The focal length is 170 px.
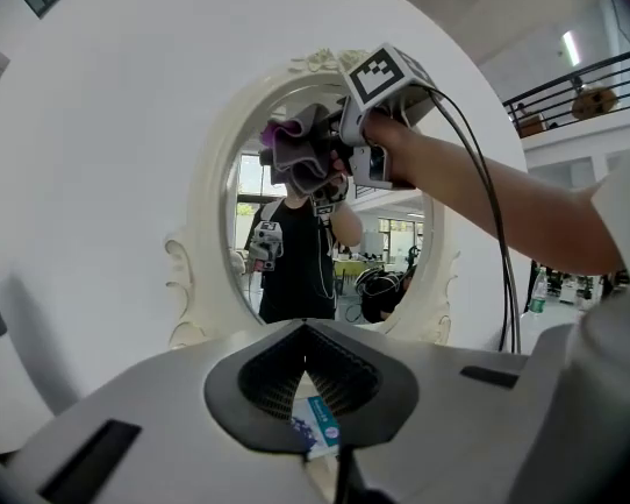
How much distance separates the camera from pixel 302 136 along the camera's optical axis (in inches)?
9.19

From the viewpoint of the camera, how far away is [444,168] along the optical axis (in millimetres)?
161

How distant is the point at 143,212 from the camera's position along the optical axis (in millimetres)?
188

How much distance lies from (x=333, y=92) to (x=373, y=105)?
267mm

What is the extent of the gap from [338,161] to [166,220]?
11.05 inches

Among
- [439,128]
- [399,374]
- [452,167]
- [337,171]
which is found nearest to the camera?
[399,374]

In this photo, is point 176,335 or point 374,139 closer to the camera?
point 374,139

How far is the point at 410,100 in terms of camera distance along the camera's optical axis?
146 millimetres

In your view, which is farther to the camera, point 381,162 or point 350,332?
point 381,162

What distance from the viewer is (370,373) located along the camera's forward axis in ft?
0.204

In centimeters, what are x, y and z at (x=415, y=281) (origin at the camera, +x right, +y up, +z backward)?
(24.0, -7.2, -39.3)

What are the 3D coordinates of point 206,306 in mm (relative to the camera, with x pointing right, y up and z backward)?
(-157, -83, -227)

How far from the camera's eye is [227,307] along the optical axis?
0.236 meters

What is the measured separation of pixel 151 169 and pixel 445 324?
698mm

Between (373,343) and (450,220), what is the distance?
423 mm

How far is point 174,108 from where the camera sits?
178mm

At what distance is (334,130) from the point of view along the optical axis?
0.677 feet
